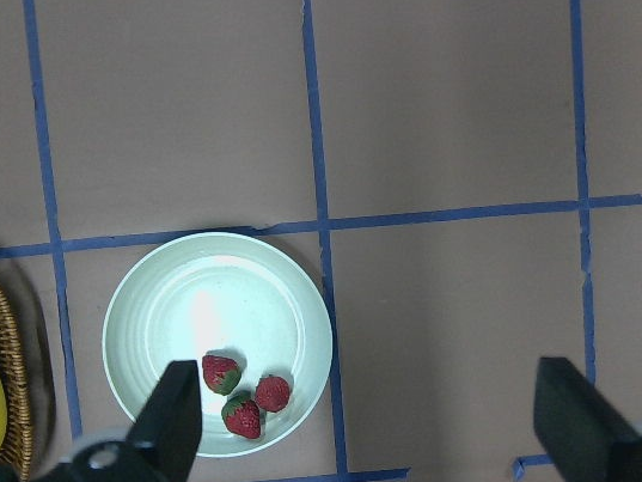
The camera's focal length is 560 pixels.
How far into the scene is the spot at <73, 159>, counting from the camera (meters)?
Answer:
0.493 m.
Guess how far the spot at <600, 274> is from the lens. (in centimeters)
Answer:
51.5 cm.
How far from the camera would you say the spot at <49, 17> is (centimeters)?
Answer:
48.3 cm.
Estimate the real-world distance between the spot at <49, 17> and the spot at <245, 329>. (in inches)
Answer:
12.6 in.
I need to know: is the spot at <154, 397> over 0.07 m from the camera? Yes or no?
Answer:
Yes.
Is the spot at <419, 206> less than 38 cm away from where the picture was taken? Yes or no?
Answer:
No.
